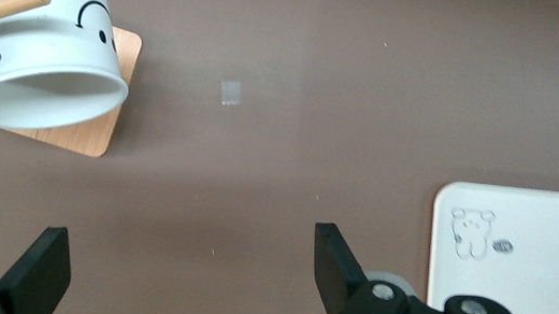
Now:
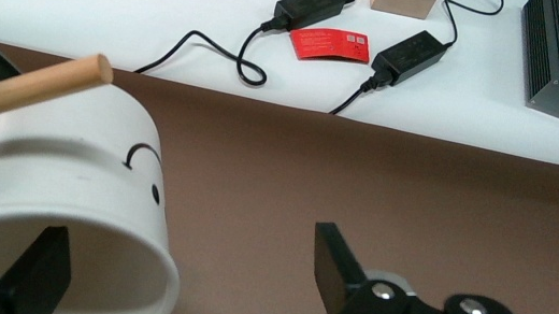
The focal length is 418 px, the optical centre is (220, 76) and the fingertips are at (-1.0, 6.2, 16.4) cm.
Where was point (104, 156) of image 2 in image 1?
[62, 24]
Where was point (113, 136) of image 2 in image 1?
[65, 5]
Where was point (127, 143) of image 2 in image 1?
[76, 7]
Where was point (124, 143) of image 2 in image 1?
[74, 8]
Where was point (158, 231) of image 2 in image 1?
[109, 62]
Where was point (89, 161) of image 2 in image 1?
[54, 31]
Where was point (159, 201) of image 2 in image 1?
[106, 41]
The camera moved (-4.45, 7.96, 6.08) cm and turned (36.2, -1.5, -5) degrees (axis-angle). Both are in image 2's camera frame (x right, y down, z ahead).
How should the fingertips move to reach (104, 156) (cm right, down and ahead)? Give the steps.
In image 1: (62, 24)
Lens distortion: small
Without the rotation = (62, 24) rotated by (-36.2, 1.5, 5) degrees = (49, 291)
Shift in y = 291 - 156 = 135 px
Pixels from centre = 291 - 76 = 215 px
Depth = (focal length * move down - pixels from centre * move ahead) / shift = (418 * 7.96 - 215 * 6.08) / 135 = (3327.28 - 1307.2) / 135 = 2020.08 / 135 = 15.0 cm
Right of the camera = (x - centre x) * depth / focal length = (104 - 220) * 15.0 / 418 = -4.2 cm
Down from the camera = (y - centre y) * depth / focal length = (156 - 76) * 15.0 / 418 = 2.9 cm
Offset = (right, down, depth) - fingertips = (-4.2, 2.9, 15.0) - (-1.0, 6.2, 16.4) = (-3.2, -3.3, -1.4) cm
Would closing now pinch that exact spot? no
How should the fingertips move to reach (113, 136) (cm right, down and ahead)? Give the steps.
In image 1: (65, 5)
Lens distortion: small
Without the rotation = (65, 5) rotated by (-36.2, 1.5, 5) degrees = (59, 269)
Shift in y = 269 - 136 = 133 px
Pixels from centre = 269 - 76 = 193 px
Depth = (focal length * move down - pixels from centre * move ahead) / shift = (418 * 7.96 - 193 * 6.08) / 133 = (3327.28 - 1173.44) / 133 = 2153.84 / 133 = 16.2 cm
Right of the camera = (x - centre x) * depth / focal length = (113 - 220) * 16.2 / 418 = -4.1 cm
Down from the camera = (y - centre y) * depth / focal length = (136 - 76) * 16.2 / 418 = 2.3 cm
Offset = (right, down, depth) - fingertips = (-4.1, 2.3, 16.2) - (-1.0, 6.2, 16.4) = (-3.1, -3.9, -0.2) cm
Would closing now pinch that exact spot? no
